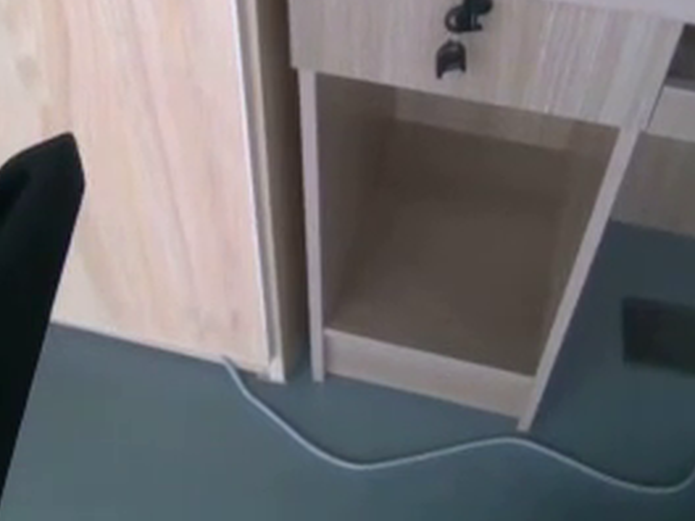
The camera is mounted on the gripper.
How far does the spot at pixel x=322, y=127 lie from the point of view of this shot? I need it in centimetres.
78 cm
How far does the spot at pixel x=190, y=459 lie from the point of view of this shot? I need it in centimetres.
106 cm
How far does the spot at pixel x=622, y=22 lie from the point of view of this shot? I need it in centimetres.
60 cm
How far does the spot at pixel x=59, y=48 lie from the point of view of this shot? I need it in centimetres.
72 cm
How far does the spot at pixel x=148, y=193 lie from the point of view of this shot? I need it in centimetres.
85 cm
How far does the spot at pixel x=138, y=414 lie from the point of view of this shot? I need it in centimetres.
109 cm
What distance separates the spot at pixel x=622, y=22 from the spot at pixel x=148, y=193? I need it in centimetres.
47 cm
